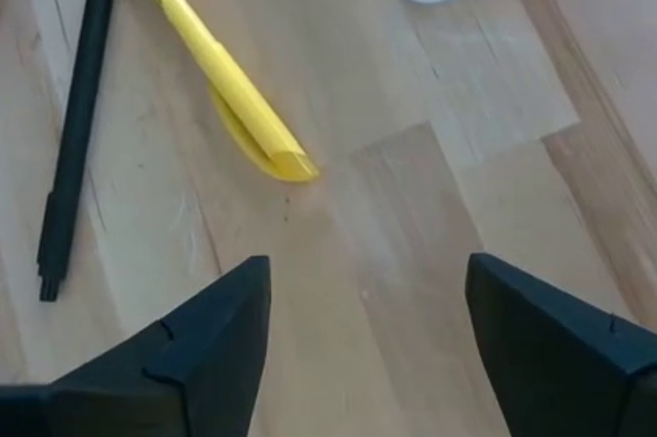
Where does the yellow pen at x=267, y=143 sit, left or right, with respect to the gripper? left
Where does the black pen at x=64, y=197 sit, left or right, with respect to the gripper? left
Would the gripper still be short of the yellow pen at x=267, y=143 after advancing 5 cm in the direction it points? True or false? true
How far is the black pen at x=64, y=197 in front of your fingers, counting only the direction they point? 8 cm
